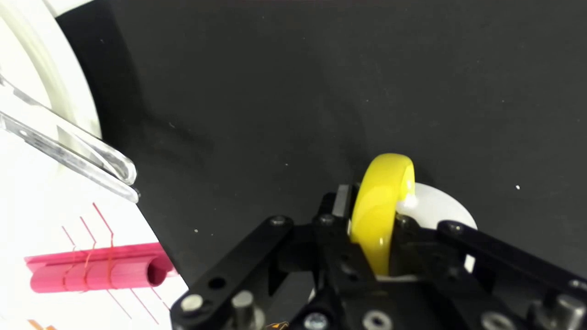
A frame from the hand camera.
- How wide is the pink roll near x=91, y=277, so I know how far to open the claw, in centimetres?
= 4.2
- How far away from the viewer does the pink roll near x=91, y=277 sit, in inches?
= 11.5
